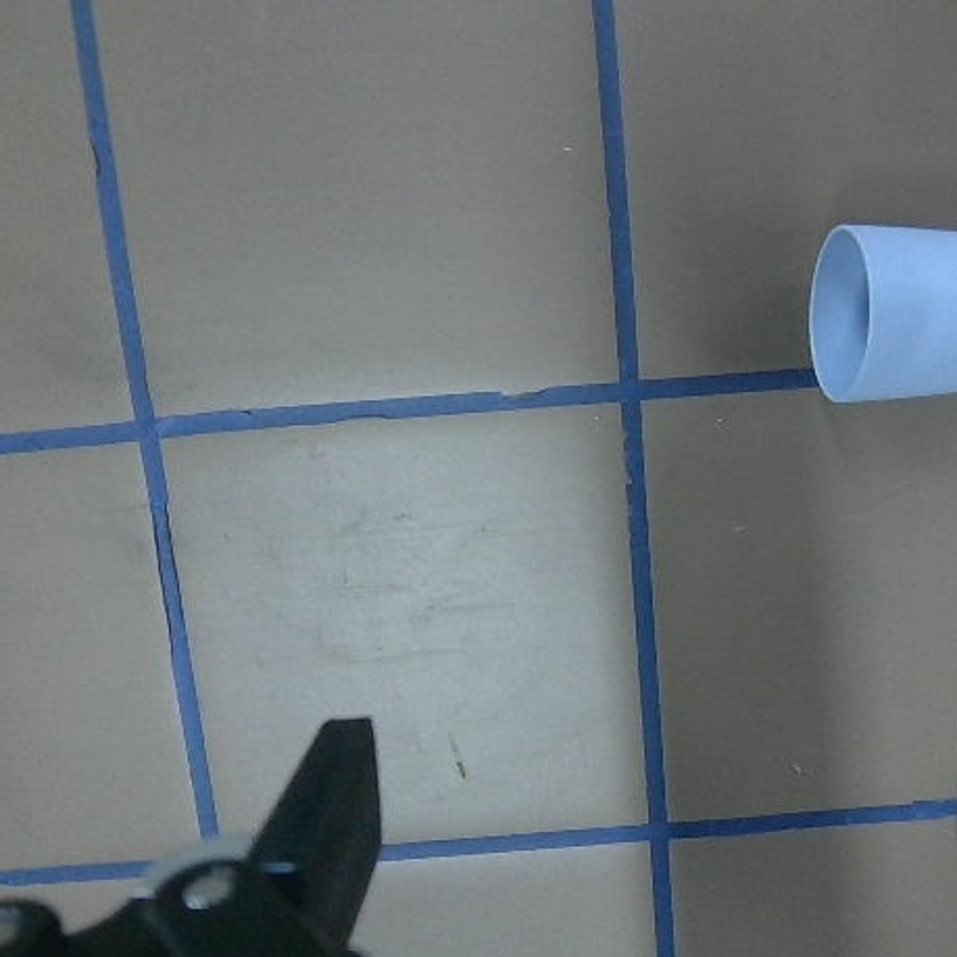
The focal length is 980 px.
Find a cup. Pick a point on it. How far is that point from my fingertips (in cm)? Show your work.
Where the fingertips would meet: at (668, 734), depth ≈ 15.9 cm
Cup: at (918, 311), depth ≈ 40.3 cm
Ahead = object depth - fingertip depth = 40.3 - 15.9 = 24.4 cm
Right of the fingertips ≈ 12.0 cm
Down from the fingertips ≈ -11.5 cm
Total distance = √(ahead² + right² + down²) = √(24.4² + 12.0² + (-11.5)²) = 29.5 cm
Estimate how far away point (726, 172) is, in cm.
46.2
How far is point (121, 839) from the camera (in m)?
0.52
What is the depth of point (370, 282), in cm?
46.7
